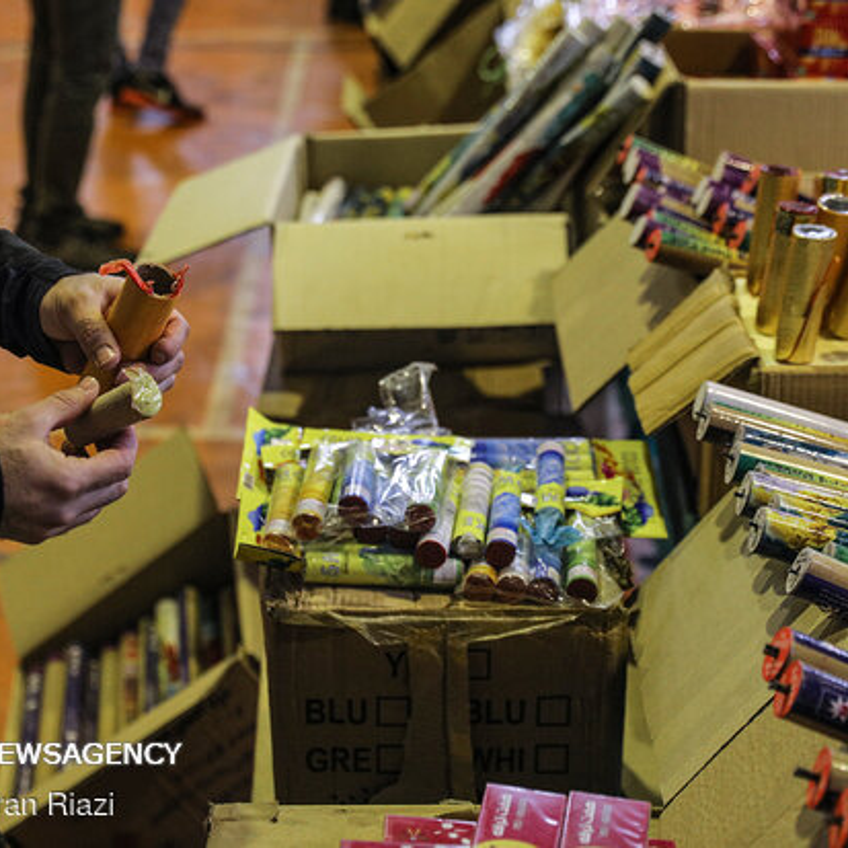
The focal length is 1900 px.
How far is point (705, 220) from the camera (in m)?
2.397
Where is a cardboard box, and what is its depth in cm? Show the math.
Position in the image: (374, 255)
Edges: (173, 194), (551, 309)
Apparent span = √((551 − 173)² + (309 − 194)²) = 395 px
Physical span ≈ 57.0 cm
Depth = focal length × physical span ÷ apparent span = 1900 × 57.0 ÷ 395 = 274.2 cm
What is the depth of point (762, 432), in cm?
195.2
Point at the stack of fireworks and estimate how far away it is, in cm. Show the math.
Position in the image: (450, 514)
Edges: (270, 497), (643, 522)
Apparent span = √((643 − 270)² + (522 − 497)²) = 374 px
Physical span ≈ 39.4 cm
Depth = focal length × physical span ÷ apparent span = 1900 × 39.4 ÷ 374 = 200.2 cm
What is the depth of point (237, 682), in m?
2.378
